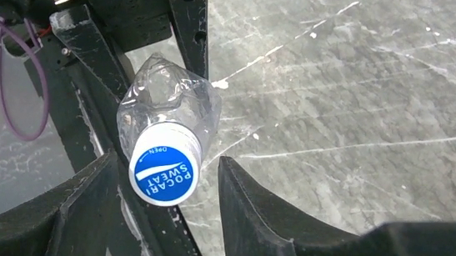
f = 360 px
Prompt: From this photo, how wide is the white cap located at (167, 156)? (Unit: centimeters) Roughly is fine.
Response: 3 centimeters.

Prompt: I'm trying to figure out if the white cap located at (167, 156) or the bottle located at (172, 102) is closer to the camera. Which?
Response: The white cap.

